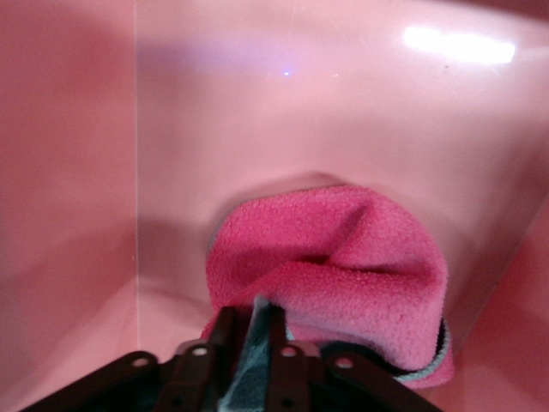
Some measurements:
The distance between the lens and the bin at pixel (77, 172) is 13.1 centimetres.
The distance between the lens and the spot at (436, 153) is 16.7 centimetres.
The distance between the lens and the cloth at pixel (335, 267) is 15.8 centimetres.
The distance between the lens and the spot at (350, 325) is 14.4 centimetres.
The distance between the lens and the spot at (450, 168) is 17.0 centimetres.
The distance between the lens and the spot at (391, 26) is 14.3 centimetres.
